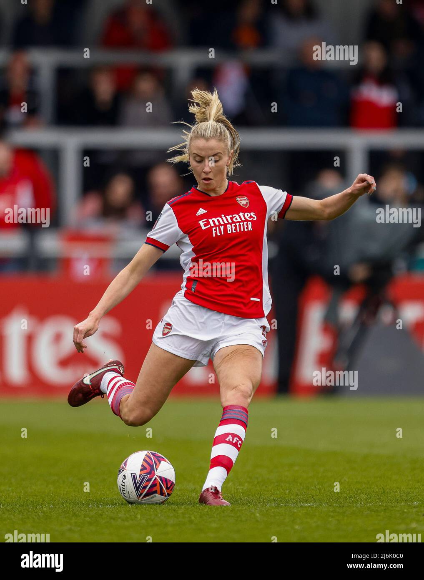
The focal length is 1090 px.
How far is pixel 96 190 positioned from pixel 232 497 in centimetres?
1035

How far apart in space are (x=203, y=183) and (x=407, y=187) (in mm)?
9052

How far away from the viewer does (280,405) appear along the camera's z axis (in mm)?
13117

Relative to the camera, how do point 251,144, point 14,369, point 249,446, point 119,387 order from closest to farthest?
point 119,387, point 249,446, point 14,369, point 251,144

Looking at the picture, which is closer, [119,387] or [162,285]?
[119,387]

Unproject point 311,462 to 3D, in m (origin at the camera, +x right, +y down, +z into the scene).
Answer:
(0.77, 1.34, 8.43)

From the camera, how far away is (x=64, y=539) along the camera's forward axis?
5.21m

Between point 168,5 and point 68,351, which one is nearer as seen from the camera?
point 68,351

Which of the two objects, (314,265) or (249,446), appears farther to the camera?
(314,265)

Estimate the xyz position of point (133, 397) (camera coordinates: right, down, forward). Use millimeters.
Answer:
(-490, 674, 6801)

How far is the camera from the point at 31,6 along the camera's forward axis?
17469mm

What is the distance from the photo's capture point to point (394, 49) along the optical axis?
17.6 meters

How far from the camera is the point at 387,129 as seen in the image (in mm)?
16859

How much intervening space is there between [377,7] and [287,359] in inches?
274

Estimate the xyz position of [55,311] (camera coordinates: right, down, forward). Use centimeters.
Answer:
(-201, 27, 1395)

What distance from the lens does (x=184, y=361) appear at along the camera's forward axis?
6.64 metres

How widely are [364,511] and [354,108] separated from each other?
461 inches

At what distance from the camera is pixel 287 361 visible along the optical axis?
14016mm

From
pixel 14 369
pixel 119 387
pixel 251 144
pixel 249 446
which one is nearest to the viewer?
pixel 119 387

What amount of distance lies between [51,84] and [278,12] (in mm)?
3819

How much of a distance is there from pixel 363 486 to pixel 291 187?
11.0 meters

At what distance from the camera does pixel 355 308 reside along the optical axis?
1406cm

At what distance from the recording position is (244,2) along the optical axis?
17609 millimetres
